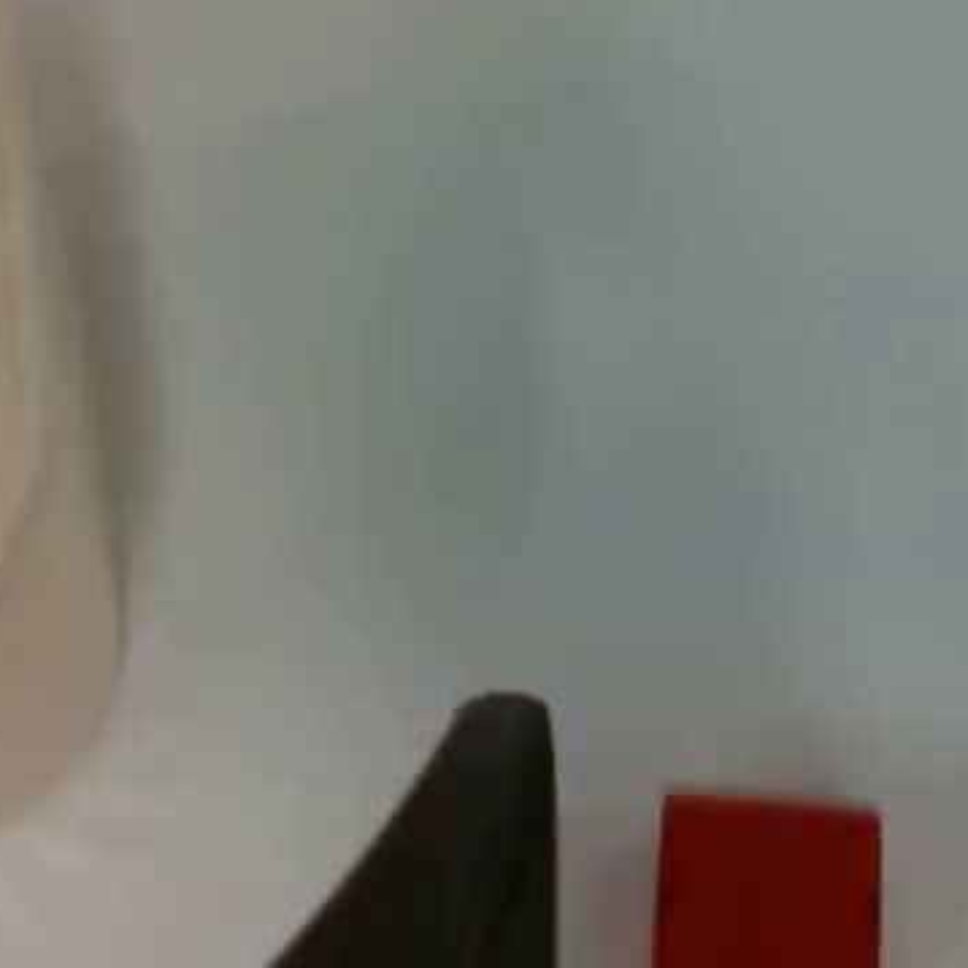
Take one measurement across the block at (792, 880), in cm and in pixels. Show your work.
Real size ≈ 4.8 cm
Edges: (658, 880), (880, 880)
Size in pixels = 880 - 658 = 222 px
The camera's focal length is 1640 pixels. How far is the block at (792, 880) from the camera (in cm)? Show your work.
Distance from the camera = focal length × real size / size in pixels = 1640 × 4.8 / 222 = 35.5 cm
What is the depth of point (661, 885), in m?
0.361
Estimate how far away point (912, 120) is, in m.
0.525
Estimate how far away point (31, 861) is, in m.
0.410
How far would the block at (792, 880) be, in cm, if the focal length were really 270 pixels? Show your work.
Distance from the camera = focal length × real size / size in pixels = 270 × 4.8 / 222 = 5.8 cm
